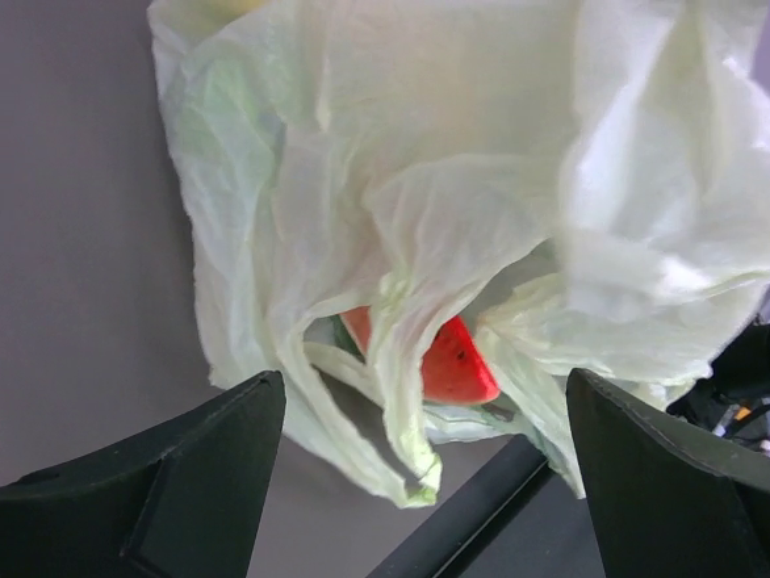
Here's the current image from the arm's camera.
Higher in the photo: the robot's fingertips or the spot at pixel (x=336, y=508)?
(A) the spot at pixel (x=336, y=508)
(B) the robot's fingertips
(B)
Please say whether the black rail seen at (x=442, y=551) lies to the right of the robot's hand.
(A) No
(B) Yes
(B)
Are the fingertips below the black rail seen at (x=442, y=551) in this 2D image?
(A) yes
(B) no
(B)
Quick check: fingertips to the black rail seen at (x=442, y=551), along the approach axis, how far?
14 mm
